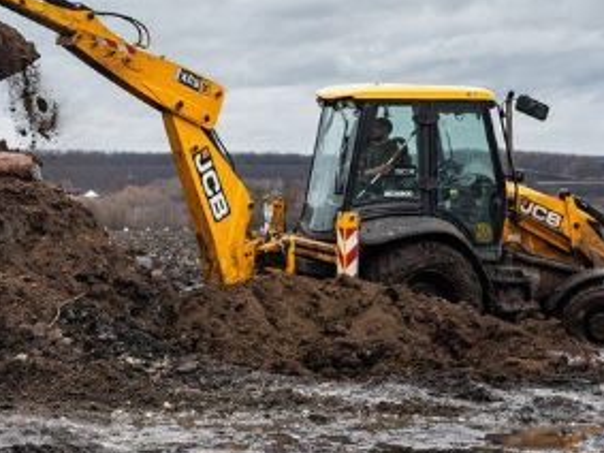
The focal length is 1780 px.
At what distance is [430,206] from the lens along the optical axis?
17.0 metres

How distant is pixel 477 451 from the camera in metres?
11.6

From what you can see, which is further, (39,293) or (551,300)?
(551,300)

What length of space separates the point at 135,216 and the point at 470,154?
44439mm

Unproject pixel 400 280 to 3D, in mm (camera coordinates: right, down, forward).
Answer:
(900, 501, 16574)

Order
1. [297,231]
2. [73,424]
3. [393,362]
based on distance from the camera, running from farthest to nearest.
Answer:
[297,231] → [393,362] → [73,424]

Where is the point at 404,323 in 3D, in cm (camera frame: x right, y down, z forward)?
(88, 84, 1561)

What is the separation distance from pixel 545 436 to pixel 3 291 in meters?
4.48

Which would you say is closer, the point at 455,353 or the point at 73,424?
the point at 73,424

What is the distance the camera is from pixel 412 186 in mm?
17011

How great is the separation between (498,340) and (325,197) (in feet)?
8.28

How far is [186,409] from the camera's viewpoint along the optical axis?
1309cm

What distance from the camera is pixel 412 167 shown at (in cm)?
1701

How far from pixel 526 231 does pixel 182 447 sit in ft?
24.6

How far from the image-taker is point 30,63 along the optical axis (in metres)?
16.5

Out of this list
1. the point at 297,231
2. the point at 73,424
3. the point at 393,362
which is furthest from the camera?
the point at 297,231

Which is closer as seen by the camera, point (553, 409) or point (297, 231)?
point (553, 409)

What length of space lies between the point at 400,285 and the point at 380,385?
204 cm

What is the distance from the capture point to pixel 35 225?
15.3m

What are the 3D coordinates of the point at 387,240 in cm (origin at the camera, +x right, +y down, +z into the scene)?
(78, 13, 1648)

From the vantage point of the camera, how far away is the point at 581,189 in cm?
7706

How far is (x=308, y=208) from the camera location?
17.7 metres

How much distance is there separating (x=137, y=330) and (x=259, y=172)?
6472 cm
